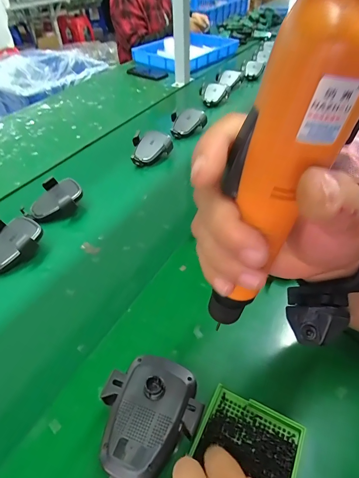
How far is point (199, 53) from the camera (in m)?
1.163
